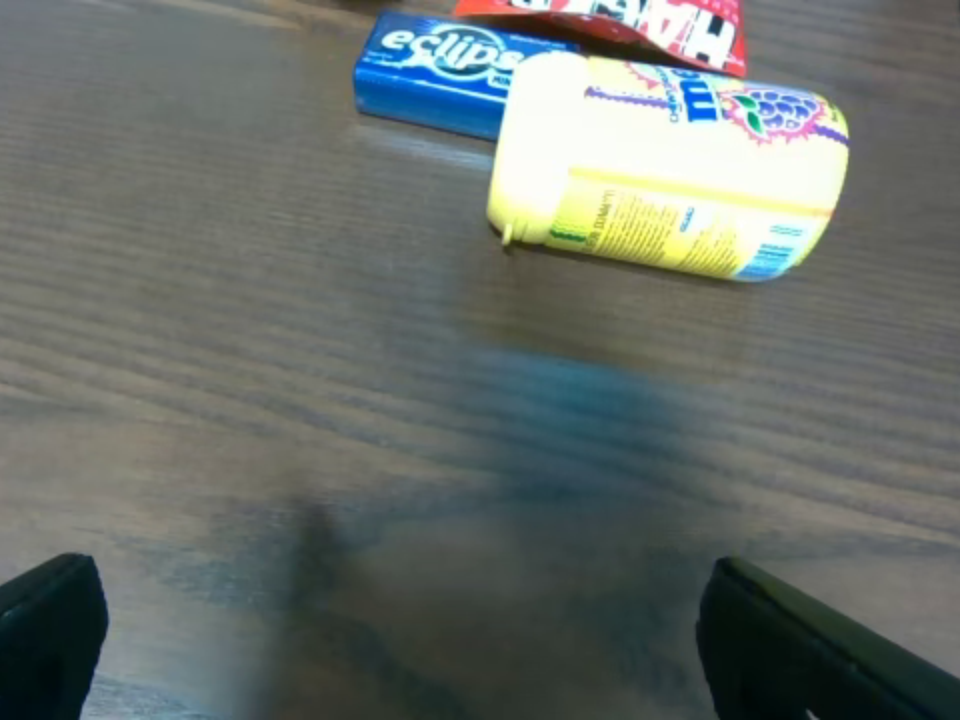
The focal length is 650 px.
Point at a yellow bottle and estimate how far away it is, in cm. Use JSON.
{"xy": [669, 169], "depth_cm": 17.4}
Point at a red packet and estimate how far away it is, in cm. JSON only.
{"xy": [693, 29], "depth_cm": 24.6}
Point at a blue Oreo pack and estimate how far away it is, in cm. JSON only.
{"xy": [435, 69], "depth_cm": 23.0}
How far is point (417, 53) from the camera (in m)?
0.23
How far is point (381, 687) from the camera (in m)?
0.16
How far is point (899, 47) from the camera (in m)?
0.27
